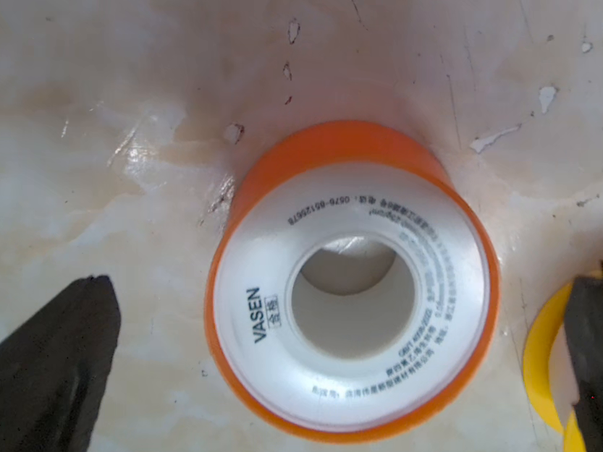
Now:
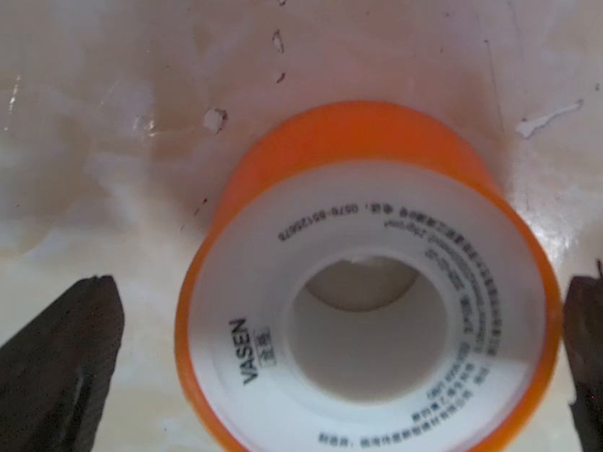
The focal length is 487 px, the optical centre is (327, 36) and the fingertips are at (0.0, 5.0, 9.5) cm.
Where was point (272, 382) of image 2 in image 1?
[277, 341]
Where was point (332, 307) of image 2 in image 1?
[324, 290]
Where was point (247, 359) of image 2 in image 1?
[258, 321]
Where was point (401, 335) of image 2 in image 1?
[379, 306]
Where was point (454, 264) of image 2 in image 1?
[421, 245]
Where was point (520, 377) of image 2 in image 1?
[470, 338]
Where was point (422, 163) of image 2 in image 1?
[399, 165]
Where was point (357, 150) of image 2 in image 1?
[350, 155]
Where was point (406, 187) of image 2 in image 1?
[386, 183]
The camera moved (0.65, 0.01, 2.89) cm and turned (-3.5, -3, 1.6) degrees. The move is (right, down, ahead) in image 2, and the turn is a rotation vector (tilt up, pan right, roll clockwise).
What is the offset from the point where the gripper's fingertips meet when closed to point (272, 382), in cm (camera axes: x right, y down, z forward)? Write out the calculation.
Match in image 1: (277, 341)
Lens distortion: small
With the camera's turn undone = (277, 341) rotated by (3.5, 3, -1.6) degrees = (312, 301)
Parallax in y = 301 - 382 = -81 px
Pixels from centre = 301 - 36 = 265 px
Depth = (focal length * move down - pixels from centre * move ahead) / parallax = (487 * 0.01 - 265 * 2.89) / (-81) = (4.87 - 765.85) / (-81) = -760.98 / (-81) = 9.4 cm
Right of the camera: about -1.1 cm
Down from the camera: about 6.3 cm
From the fingertips = (right, down, depth) - fingertips = (-1.1, 6.3, 9.4) - (0.0, 5.0, 9.5) = (-1.1, 1.3, -0.1) cm
If I closed now, would that point be between the fingertips? maybe
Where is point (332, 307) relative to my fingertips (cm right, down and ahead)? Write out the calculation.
Match in image 1: (324, 290)
Lens distortion: small
With the camera's turn undone = (324, 290) rotated by (3.5, 3, -1.6) degrees = (356, 253)
Parallax in y = 253 - 307 = -54 px
Pixels from centre = 253 - 36 = 217 px
Depth = (focal length * move down - pixels from centre * move ahead) / parallax = (487 * 0.01 - 217 * 2.89) / (-54) = (4.87 - 627.13) / (-54) = -622.26 / (-54) = 11.5 cm
Right of the camera: about 0.1 cm
Down from the camera: about 6.0 cm
From the fingertips = (right, down, depth) - fingertips = (0.1, 6.0, 11.5) - (0.0, 5.0, 9.5) = (0.1, 1.0, 2.0) cm
If I closed now, would that point be between the fingertips? maybe
